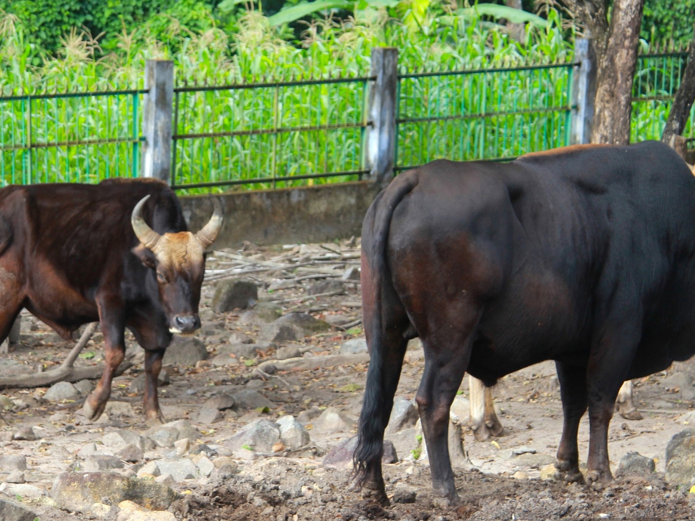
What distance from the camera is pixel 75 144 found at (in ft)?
76.9

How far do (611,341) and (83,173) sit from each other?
531 inches

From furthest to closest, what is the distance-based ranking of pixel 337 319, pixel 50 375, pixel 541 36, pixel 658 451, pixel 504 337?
1. pixel 541 36
2. pixel 337 319
3. pixel 50 375
4. pixel 658 451
5. pixel 504 337

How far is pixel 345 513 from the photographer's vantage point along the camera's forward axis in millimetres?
10324

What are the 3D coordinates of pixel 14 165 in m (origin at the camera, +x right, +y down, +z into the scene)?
(-2.95, -0.84, 23.35)

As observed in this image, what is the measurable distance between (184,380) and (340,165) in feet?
33.9

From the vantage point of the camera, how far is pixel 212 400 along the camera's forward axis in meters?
15.3

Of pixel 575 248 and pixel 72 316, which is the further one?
pixel 72 316

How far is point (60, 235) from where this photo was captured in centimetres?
1503

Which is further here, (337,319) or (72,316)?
(337,319)

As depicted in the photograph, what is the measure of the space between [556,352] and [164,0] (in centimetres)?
2911

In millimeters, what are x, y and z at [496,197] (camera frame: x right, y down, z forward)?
(586, -248, 10340)

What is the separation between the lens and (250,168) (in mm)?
25955

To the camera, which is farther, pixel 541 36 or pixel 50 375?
pixel 541 36

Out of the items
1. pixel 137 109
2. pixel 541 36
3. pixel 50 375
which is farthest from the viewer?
pixel 541 36

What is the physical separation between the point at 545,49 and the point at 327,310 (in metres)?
11.4

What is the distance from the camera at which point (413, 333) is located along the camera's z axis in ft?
35.6

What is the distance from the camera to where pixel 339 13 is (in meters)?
41.7

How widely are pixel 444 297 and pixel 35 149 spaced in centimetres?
1366

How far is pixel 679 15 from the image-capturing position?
4178 centimetres

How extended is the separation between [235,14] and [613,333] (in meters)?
30.3

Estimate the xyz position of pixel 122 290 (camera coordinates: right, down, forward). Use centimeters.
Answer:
(-127, 17, 1491)

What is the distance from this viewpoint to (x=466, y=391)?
15.7 meters
